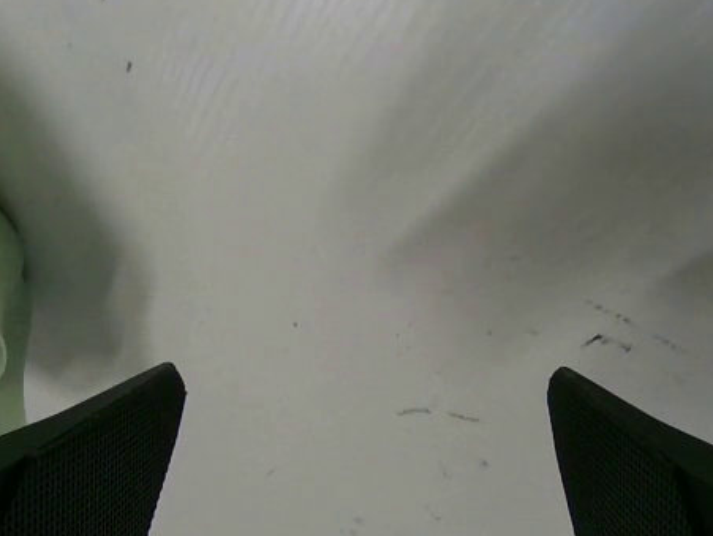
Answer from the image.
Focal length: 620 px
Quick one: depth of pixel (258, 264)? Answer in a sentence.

Pixel (258, 264) lies at roughly 0.233 meters from the camera.

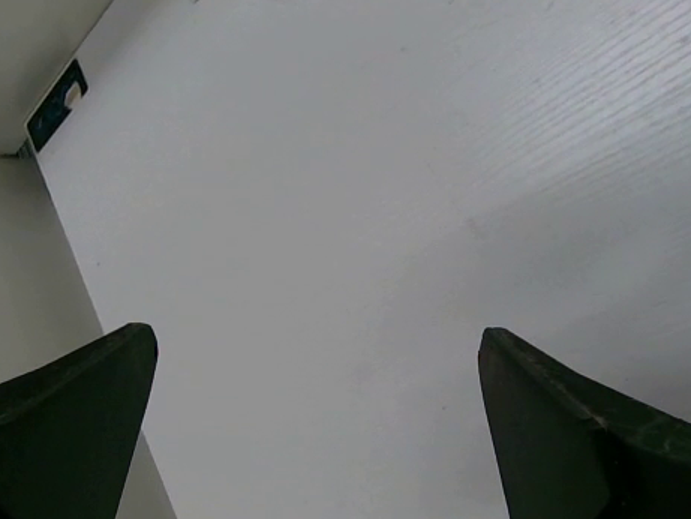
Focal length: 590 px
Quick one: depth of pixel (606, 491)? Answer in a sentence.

Pixel (606, 491) lies at roughly 0.078 meters from the camera.

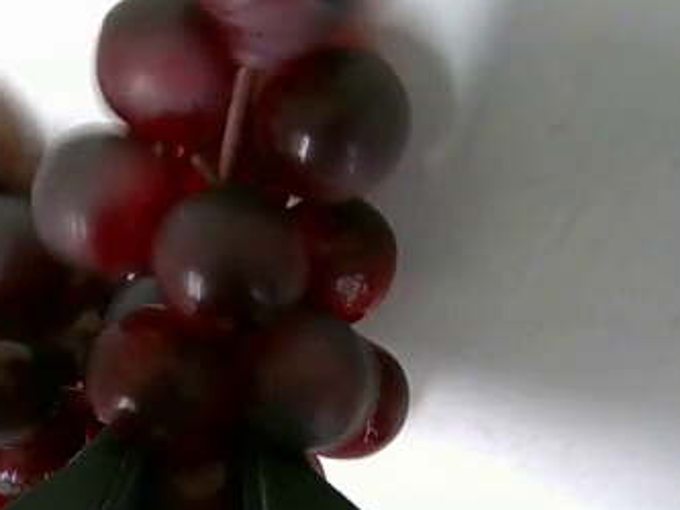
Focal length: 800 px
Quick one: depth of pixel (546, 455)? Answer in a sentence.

Pixel (546, 455) lies at roughly 0.156 meters from the camera.

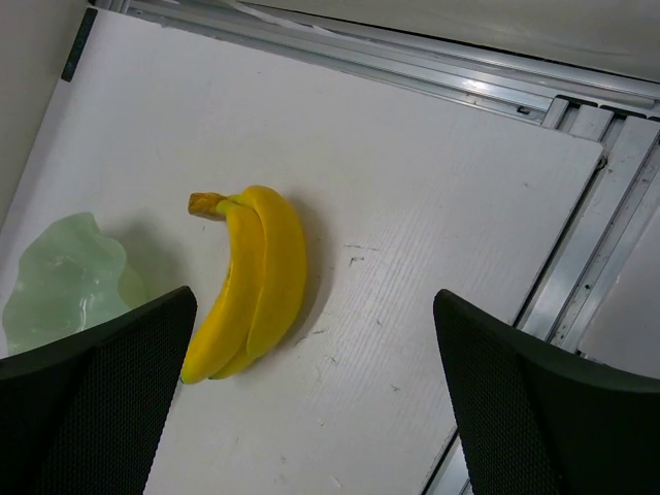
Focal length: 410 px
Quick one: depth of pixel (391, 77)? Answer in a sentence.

Pixel (391, 77) lies at roughly 0.341 meters from the camera.

